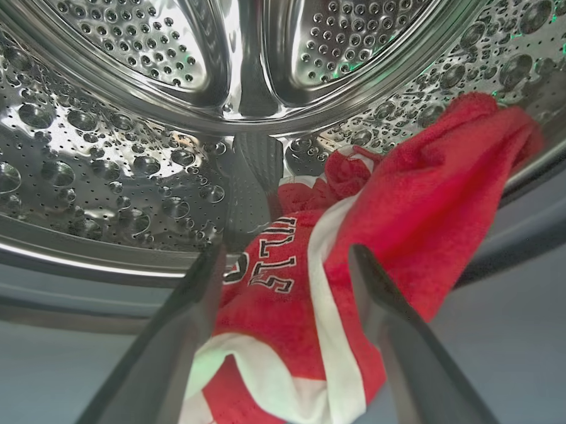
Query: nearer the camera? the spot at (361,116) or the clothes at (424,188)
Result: clothes at (424,188)
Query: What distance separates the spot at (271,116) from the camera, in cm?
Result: 39.5
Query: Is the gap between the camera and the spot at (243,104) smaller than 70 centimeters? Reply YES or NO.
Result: YES
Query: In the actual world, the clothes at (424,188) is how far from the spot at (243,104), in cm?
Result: 30.7
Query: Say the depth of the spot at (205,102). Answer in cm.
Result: 38.4
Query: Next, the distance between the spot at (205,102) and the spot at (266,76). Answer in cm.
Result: 8.1
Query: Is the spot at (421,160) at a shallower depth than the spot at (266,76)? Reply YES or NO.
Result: YES
